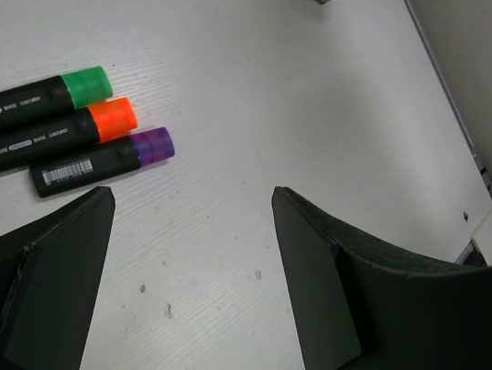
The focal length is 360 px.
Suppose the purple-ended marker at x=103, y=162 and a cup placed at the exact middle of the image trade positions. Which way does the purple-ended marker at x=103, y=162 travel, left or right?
right
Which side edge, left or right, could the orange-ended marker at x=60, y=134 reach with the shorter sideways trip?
left
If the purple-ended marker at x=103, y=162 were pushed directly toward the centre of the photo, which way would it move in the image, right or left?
right
